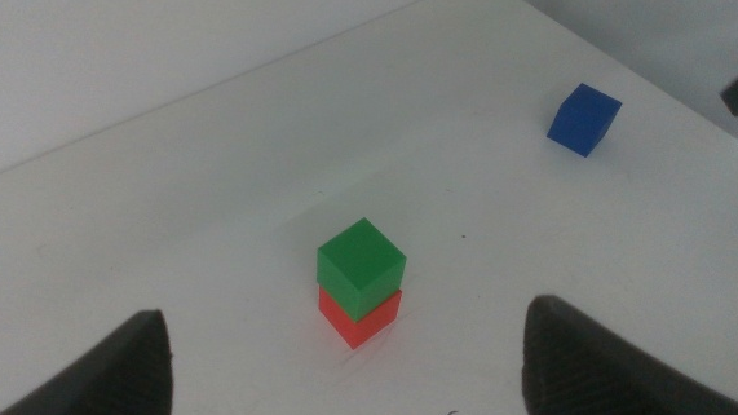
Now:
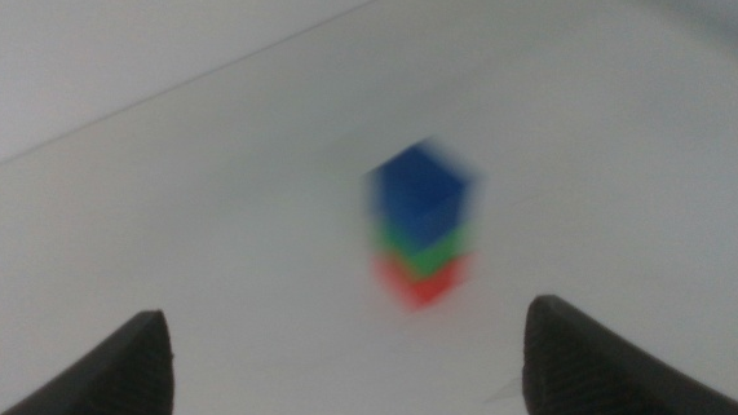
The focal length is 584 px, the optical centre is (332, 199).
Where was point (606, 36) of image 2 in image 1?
[544, 79]
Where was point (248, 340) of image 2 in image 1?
[198, 375]
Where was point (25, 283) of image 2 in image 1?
out of view
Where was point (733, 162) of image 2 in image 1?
[658, 200]
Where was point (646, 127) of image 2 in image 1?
[580, 166]
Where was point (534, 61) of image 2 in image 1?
[477, 101]
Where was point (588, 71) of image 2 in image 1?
[527, 112]
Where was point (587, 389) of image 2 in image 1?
on the gripper
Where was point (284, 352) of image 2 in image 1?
[234, 387]
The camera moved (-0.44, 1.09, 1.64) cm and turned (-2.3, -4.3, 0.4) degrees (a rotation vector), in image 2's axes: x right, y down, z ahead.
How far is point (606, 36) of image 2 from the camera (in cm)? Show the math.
Same point in image 1: (544, 79)
Lens distortion: small
Without the rotation = (544, 79) rotated by (2.3, 4.3, -0.4) degrees = (596, 48)
Disparity in y = 48 - 36 = 12 px
Pixels from centre = 48 - 199 = -151 px
Depth = (focal length · move down - pixels from centre · move ahead) / disparity = (584 · 1.09 - (-151) · 1.64) / 12 = (636.56 - (-247.64)) / 12 = 884.2 / 12 = 73.7 cm
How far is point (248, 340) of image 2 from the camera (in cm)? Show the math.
Same point in image 1: (198, 375)
Lens distortion: small
Without the rotation = (198, 375) rotated by (2.3, 4.3, -0.4) degrees = (246, 348)
Disparity in y = 348 - 340 = 8 px, too small to triangulate
Estimated depth ≈ 49.0 cm
